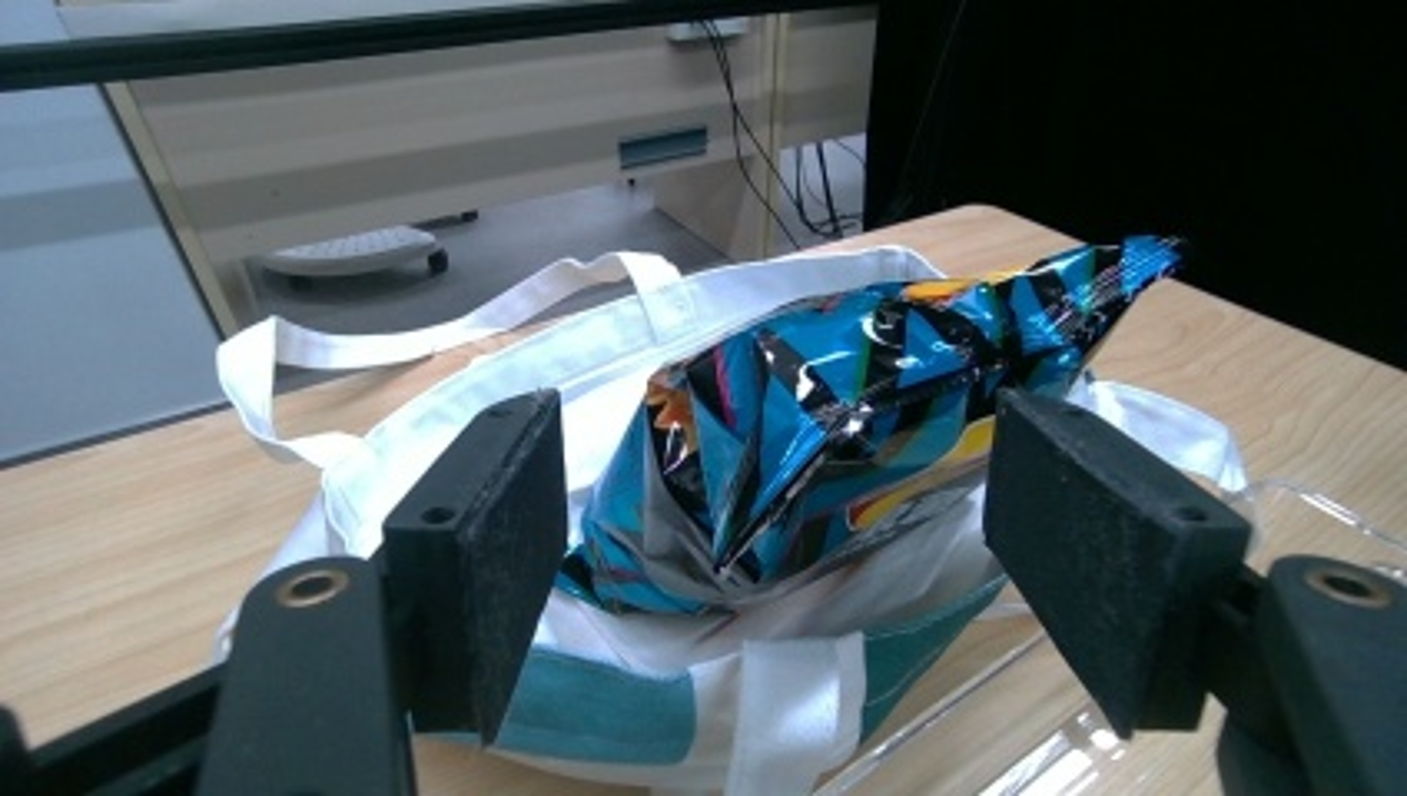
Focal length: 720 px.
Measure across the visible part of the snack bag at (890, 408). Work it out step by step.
Actual size: about 18.2 cm
Endpoints: (583, 525), (1114, 324)
Apparent size = sqrt((1114 - 583)^2 + (525 - 324)^2) = 568 px
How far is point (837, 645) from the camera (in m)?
0.178
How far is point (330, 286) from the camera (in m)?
1.743
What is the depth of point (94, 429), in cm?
120.8
